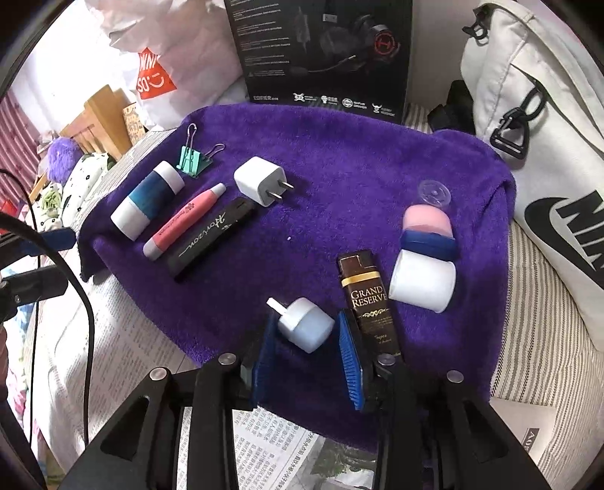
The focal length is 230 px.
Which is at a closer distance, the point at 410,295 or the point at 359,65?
the point at 410,295

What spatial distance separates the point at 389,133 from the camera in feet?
0.537

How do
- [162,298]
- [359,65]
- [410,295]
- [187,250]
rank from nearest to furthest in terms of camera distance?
[410,295] → [162,298] → [187,250] → [359,65]

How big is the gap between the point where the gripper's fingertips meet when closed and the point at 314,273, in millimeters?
30

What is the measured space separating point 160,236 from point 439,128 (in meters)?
0.309

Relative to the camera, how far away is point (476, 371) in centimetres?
8.2

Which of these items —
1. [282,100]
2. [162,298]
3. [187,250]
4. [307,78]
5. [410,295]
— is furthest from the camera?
[282,100]

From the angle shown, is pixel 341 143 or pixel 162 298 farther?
pixel 341 143

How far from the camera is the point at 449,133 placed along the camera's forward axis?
154 millimetres

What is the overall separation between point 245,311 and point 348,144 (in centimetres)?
15.8

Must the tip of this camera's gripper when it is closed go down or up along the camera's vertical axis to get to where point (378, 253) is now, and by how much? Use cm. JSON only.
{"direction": "up", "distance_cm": 3.8}

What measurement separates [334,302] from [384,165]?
4.79 inches

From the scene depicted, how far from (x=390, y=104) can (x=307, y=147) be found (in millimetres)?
110

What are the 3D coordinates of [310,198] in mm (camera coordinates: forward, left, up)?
(171, -2, 43)

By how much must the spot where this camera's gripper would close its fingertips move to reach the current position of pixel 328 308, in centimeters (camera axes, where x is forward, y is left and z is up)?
(0.1, -1.2, 0.6)

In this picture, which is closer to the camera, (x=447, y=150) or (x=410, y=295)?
(x=410, y=295)

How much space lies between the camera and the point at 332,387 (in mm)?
109

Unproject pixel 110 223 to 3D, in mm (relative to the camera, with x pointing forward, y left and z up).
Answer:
(165, 191, 32)

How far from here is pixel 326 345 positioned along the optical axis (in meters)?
0.120

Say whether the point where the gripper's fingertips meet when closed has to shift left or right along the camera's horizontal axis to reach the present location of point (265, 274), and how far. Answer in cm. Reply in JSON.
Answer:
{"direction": "left", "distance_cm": 2.7}

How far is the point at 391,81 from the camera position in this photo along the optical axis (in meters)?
0.176

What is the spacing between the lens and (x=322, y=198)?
6.66 inches

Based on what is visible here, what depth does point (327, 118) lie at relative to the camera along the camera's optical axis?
0.180 m

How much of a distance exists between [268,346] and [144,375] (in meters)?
0.119

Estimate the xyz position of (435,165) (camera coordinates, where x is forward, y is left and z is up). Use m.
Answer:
(0.156, -0.103, 0.073)

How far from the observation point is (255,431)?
0.104 m

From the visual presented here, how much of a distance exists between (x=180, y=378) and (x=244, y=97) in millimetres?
346
